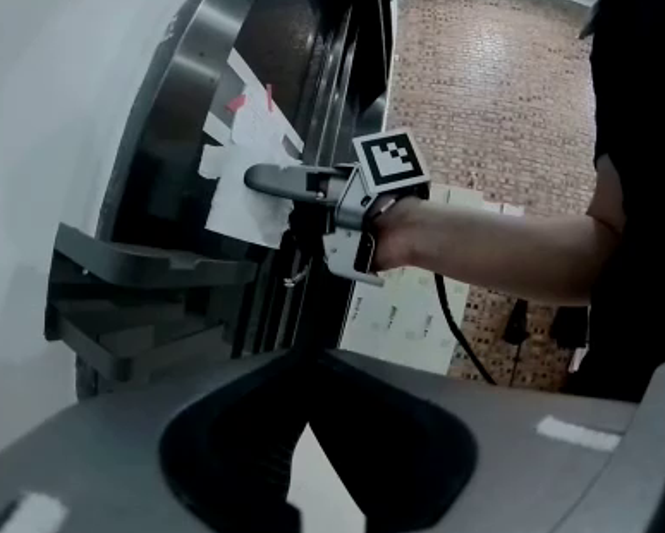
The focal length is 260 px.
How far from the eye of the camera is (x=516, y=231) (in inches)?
7.20

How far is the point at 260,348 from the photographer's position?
30.3cm

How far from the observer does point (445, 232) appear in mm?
205

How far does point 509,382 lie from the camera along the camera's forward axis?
1.384 metres

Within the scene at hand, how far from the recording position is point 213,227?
0.188 m

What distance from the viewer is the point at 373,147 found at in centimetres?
21.1

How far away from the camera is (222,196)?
0.189 m

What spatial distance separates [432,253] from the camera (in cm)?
21.5

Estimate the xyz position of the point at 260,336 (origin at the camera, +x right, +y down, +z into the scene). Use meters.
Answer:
(-0.083, 0.083, 0.296)

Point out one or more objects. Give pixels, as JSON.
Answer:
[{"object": "holder", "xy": [126, 305]}]
